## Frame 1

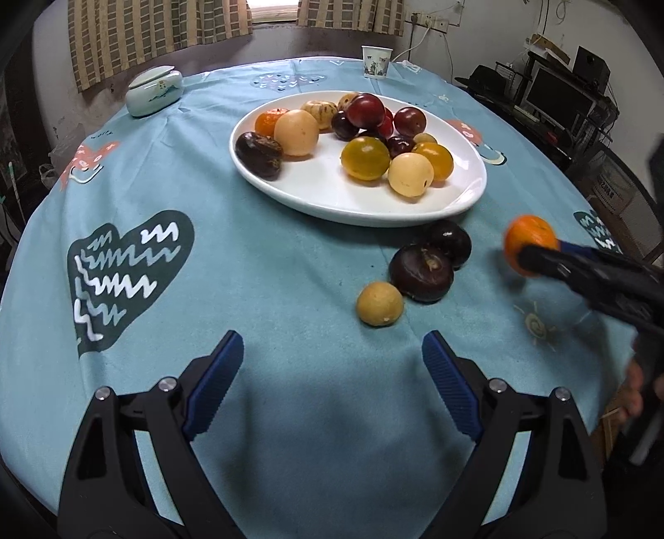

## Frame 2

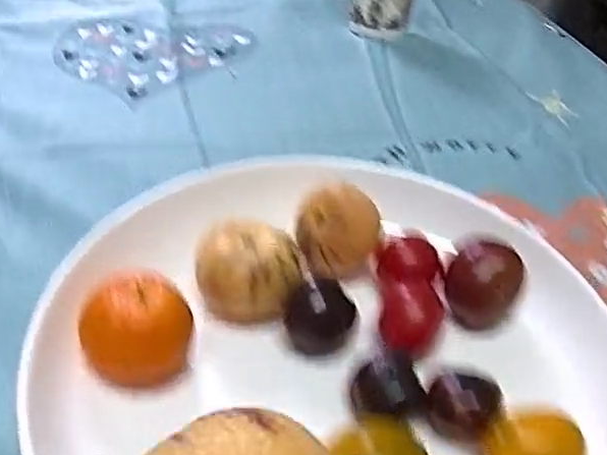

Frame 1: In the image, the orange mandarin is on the right.
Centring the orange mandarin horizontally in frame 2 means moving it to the right.
